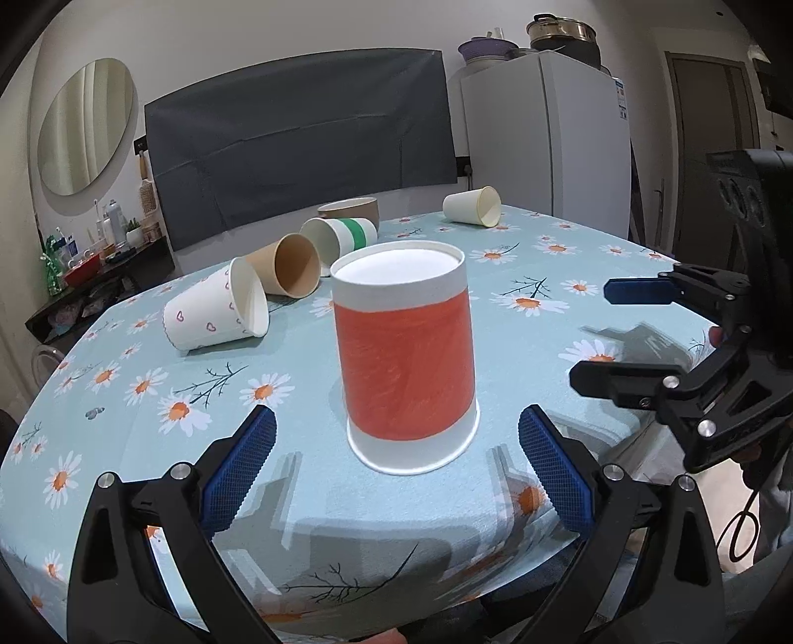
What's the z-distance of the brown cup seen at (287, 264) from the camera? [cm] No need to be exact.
35

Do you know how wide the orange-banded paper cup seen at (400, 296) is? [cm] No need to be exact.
5

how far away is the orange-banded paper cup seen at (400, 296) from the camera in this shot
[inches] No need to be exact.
4

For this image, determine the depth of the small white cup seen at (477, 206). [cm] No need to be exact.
47

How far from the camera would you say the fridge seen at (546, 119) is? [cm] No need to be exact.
68

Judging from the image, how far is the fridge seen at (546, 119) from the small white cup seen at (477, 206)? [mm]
563

